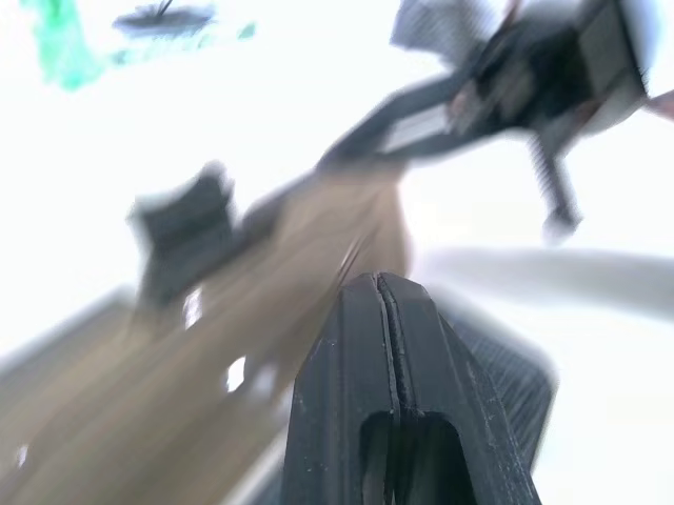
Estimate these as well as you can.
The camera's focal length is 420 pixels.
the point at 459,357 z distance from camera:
0.065 m
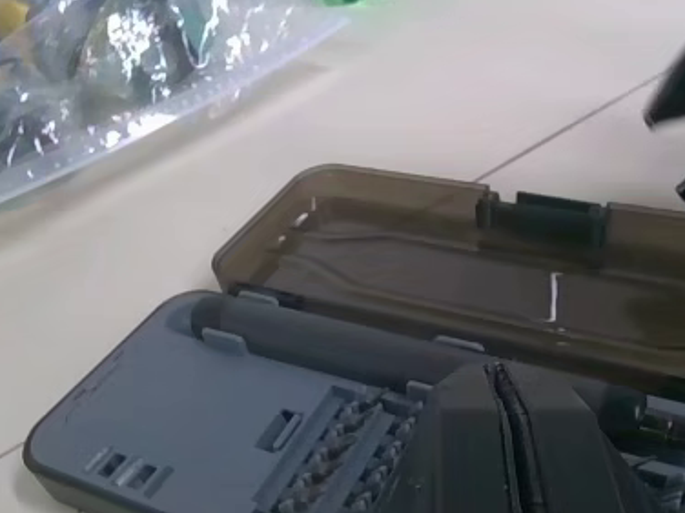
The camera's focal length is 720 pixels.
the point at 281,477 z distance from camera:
0.185 m
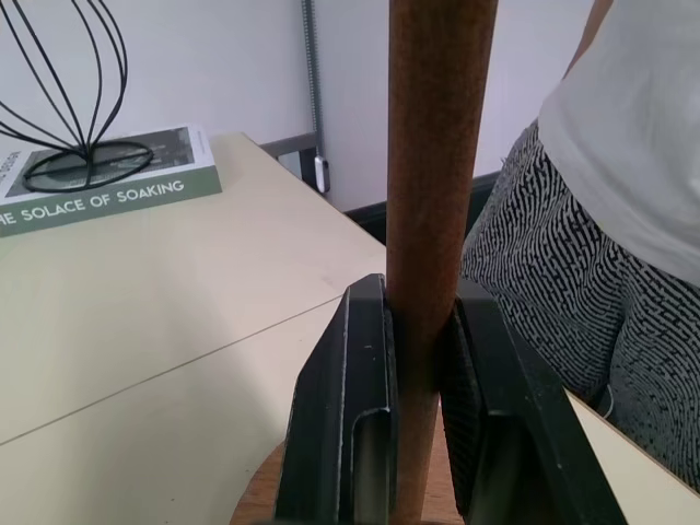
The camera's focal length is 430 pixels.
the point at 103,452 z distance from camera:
0.230 m
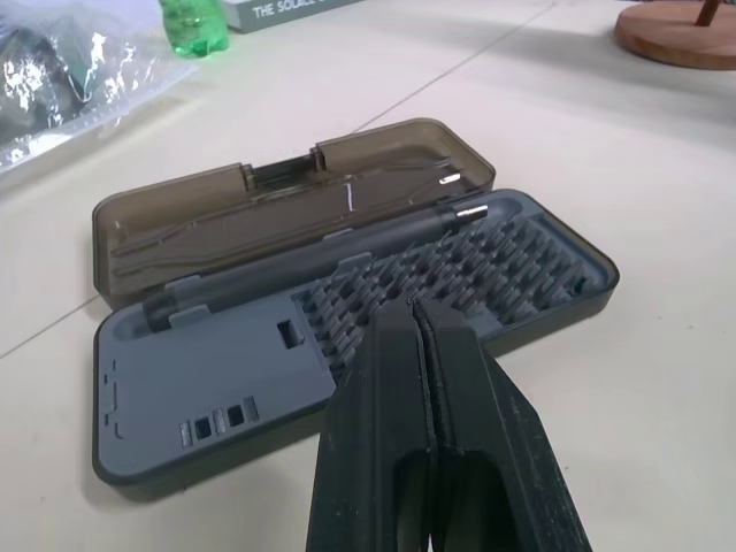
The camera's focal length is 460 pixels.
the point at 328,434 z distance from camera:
0.064 m
